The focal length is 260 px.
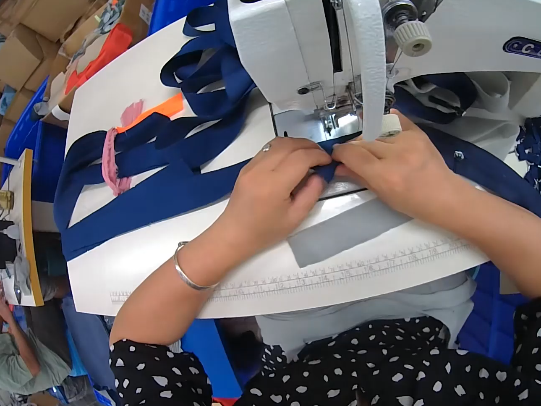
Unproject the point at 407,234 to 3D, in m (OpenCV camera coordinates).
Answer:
(0.148, 0.035, 0.250)

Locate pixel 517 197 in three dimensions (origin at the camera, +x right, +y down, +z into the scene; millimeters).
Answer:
(277, -4, 190)

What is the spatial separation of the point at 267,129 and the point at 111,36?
754mm

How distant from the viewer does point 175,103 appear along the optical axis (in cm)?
35.9

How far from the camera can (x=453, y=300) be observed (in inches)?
13.02

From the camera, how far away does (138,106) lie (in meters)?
0.380

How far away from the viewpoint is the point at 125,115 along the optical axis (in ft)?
1.288

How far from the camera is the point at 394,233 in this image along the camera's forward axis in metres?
0.255

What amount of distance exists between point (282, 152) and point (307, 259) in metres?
0.127

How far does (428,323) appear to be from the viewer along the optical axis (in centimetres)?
36.3

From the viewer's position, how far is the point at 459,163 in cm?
23.6

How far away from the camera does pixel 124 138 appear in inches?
13.28

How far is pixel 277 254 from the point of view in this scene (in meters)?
0.291

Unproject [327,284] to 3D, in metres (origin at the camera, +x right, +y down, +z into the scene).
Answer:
(0.062, 0.091, 0.273)

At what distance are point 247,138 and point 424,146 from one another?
0.682ft
